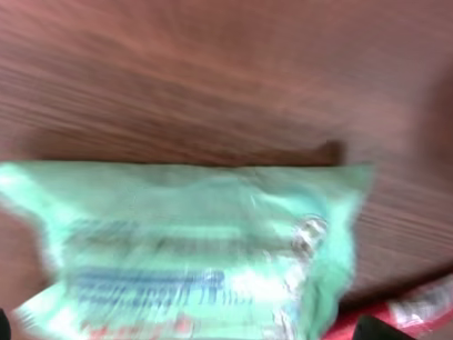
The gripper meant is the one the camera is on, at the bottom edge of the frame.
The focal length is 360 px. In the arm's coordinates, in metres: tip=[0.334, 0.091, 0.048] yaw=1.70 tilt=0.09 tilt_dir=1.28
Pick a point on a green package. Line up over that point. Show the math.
Green package: at (198, 255)
Spot straight below the gripper: (171, 242)
Offset right in the image ≈ 0.010 m
Offset up in the image ≈ -0.005 m
Image right, in the arm's axes = (cos(yaw), sin(yaw)) = (cos(1.70), sin(1.70)) = (-0.129, 0.992)
Image up, in the arm's axes = (-sin(yaw), cos(yaw)) = (-0.992, -0.129)
Move = offset right * image right + offset up * image up = 0.010 * (-0.129, 0.992) + (-0.005) * (-0.992, -0.129) = (0.004, 0.011) m
New position = tip + move = (0.334, 0.091) + (0.004, 0.011) = (0.338, 0.102) m
Distance to move = sqrt(0.004^2 + 0.011^2) = 0.012 m
Lined up before the move (within 0.02 m)? 0.012 < 0.02, so yes
